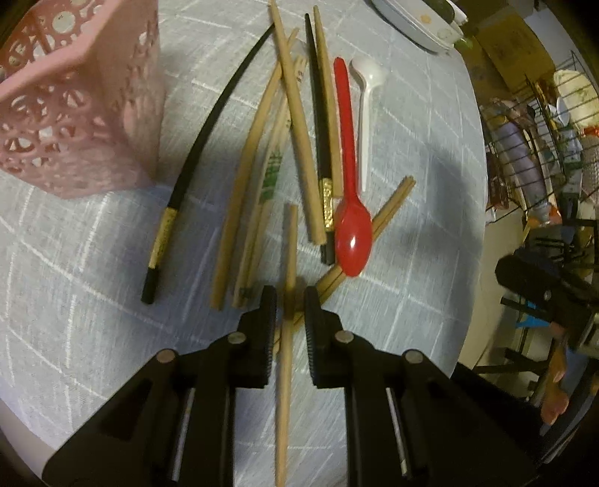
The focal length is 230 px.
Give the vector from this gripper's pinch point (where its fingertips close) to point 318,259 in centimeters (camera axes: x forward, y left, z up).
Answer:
(0.6, -1.8, 2.1)

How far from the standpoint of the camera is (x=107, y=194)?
9.8 centimetres

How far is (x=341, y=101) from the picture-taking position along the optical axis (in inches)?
6.03

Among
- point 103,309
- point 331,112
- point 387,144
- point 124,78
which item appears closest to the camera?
point 124,78

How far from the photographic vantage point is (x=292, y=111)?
0.444 feet

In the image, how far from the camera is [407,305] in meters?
0.158

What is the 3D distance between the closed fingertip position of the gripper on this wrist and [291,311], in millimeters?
10

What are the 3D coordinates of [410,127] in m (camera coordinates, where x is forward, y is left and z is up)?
(0.180, -0.116, 0.104)

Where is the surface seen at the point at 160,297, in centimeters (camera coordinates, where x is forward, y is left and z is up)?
(10.6, 6.9, -3.2)

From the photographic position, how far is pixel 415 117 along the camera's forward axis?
7.33 inches

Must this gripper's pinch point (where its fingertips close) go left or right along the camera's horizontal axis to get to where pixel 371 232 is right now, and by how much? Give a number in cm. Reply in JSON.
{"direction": "right", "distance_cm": 5.1}

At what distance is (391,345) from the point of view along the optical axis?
15.0 cm

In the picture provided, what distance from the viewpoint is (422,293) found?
165mm

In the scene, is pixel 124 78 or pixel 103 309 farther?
pixel 103 309

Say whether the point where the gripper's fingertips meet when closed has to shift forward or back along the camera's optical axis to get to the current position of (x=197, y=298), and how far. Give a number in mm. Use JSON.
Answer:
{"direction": "back", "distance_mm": 18}

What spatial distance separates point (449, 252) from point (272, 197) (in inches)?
6.98

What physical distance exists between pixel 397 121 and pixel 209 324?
0.218 metres

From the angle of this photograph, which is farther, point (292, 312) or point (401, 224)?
point (401, 224)

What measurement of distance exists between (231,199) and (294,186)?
39mm

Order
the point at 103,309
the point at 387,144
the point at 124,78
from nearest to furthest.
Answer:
the point at 124,78 → the point at 103,309 → the point at 387,144

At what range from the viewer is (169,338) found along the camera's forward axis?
10.4 centimetres

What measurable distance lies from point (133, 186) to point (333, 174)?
4.63 inches

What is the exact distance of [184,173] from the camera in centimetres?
11.1

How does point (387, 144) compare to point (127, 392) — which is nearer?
point (127, 392)

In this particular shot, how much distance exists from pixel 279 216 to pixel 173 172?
66mm

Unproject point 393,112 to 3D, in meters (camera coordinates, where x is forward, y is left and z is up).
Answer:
(0.174, -0.096, 0.114)

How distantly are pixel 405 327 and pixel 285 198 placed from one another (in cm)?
13.6
